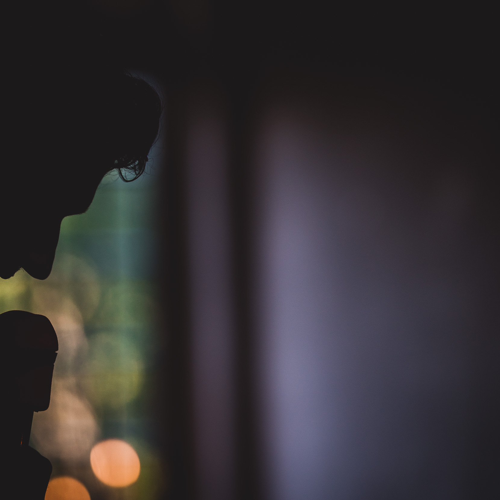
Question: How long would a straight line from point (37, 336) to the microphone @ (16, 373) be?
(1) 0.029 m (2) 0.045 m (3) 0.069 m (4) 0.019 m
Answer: (1)

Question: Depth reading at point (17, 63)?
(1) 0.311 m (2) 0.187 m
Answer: (1)

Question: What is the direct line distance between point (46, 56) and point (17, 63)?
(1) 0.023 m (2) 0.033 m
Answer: (1)

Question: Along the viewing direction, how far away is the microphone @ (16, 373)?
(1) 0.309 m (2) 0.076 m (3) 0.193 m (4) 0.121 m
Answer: (1)

